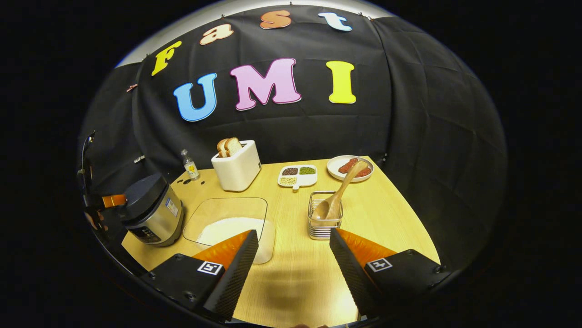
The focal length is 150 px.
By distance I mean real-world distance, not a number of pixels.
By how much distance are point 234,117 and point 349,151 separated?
0.71 metres

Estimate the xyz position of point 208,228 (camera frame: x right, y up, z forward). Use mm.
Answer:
(-259, -215, 367)

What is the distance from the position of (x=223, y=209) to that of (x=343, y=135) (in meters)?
0.74

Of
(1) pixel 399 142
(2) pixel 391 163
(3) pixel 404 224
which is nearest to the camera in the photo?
(3) pixel 404 224

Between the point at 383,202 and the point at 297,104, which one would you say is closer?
the point at 383,202

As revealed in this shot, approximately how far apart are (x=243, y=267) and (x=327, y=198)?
27.3 centimetres

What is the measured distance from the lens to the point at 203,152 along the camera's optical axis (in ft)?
2.66

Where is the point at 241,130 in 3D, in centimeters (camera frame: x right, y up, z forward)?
(-28.3, 23.6, 77.2)

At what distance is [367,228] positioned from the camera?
32.6 centimetres

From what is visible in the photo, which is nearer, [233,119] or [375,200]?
[375,200]

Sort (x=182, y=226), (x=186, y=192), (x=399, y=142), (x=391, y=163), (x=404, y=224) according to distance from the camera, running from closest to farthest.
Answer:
(x=404, y=224)
(x=182, y=226)
(x=186, y=192)
(x=399, y=142)
(x=391, y=163)

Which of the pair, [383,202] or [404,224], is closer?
[404,224]

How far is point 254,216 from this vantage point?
0.40m

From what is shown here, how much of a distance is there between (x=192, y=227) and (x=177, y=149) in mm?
748

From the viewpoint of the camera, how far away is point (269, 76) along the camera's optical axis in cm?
63.2

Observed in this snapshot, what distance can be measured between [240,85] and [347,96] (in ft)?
1.95

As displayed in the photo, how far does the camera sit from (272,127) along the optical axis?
0.77 m

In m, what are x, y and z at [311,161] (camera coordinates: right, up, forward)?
(0.101, 0.034, 0.733)

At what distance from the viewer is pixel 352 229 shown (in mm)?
336

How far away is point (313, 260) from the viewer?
0.27 meters

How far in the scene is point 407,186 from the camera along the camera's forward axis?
721 millimetres

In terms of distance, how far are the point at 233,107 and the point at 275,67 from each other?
349mm

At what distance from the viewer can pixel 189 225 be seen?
289 millimetres
